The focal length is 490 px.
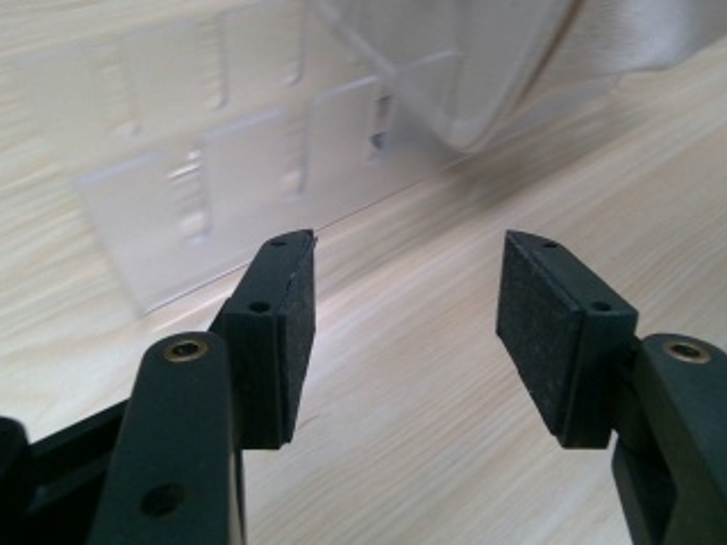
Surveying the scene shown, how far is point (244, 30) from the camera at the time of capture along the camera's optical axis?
0.203 m

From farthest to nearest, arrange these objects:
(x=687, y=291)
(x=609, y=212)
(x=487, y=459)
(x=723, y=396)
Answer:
1. (x=609, y=212)
2. (x=687, y=291)
3. (x=487, y=459)
4. (x=723, y=396)

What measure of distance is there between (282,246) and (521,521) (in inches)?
4.65

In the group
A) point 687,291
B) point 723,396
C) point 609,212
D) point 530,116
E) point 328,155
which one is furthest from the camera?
point 530,116

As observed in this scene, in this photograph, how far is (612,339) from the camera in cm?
7.8

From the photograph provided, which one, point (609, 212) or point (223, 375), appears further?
point (609, 212)

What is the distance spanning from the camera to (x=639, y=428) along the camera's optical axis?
0.073m

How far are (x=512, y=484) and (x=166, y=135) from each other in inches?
7.63

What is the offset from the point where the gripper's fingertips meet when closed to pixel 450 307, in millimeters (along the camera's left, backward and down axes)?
(-23, -89, 12)

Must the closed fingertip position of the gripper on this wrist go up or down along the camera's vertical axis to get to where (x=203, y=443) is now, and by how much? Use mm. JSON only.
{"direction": "down", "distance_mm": 18}

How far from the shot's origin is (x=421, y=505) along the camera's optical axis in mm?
156

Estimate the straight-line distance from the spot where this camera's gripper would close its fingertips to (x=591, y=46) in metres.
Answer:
0.082

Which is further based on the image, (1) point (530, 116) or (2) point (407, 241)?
(1) point (530, 116)

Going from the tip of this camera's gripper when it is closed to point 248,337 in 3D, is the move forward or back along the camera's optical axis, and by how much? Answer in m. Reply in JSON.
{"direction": "back", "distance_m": 0.031}

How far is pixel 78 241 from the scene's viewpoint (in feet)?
0.679

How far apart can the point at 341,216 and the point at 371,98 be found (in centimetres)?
5.8

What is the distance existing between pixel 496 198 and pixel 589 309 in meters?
0.169

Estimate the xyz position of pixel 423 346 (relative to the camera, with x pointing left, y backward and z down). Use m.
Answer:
(-0.023, -0.190, 0.028)

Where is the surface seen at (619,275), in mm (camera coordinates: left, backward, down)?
(-114, -216, 2)

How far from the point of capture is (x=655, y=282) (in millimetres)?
215

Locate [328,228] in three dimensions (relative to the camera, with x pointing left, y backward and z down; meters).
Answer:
(0.016, -0.220, -0.020)

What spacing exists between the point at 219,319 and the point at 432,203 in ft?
0.549

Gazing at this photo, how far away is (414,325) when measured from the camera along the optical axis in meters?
0.195

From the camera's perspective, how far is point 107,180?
138mm

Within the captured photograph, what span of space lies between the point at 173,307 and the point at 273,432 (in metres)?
0.122

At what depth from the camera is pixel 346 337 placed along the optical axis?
0.190 m
